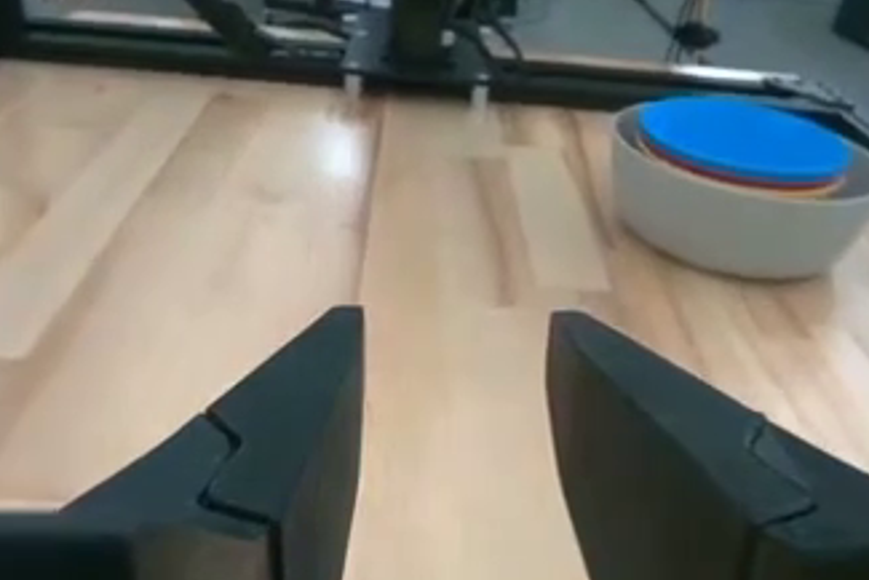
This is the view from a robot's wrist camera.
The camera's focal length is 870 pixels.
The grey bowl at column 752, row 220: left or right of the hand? right
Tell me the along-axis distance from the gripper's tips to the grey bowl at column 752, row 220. Approximately 34 centimeters.
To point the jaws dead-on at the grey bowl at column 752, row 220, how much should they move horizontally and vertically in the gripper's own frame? 18 centimeters to the right; 12 centimeters down.
